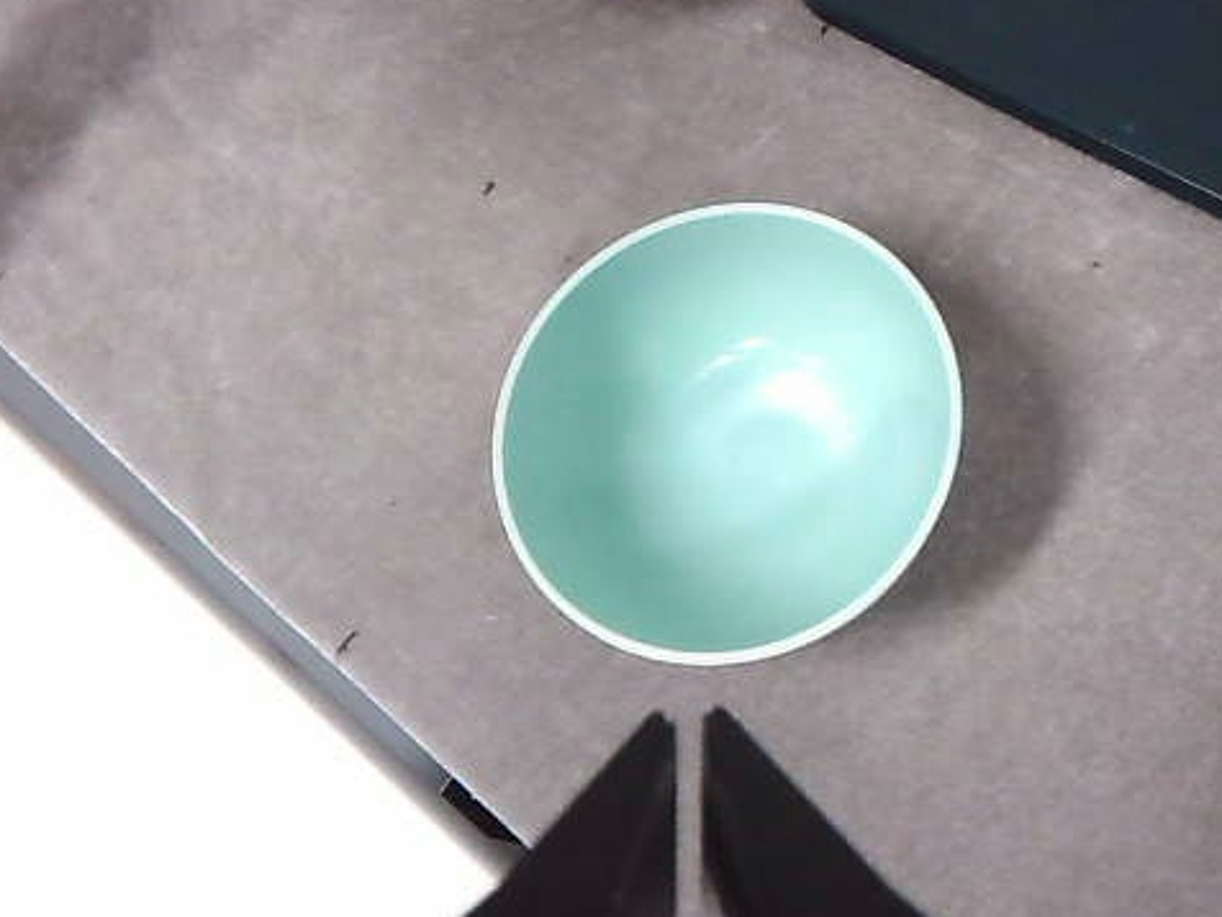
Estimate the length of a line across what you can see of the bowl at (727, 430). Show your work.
Real size ≈ 12.6 cm
Edge pixels: (556, 605), (899, 262)
Size in pixels = sqrt((899 - 556)^2 + (605 - 262)^2) = 485 px
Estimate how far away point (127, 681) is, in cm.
38.0
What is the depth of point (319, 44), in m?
0.434
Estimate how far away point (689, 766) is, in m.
0.320
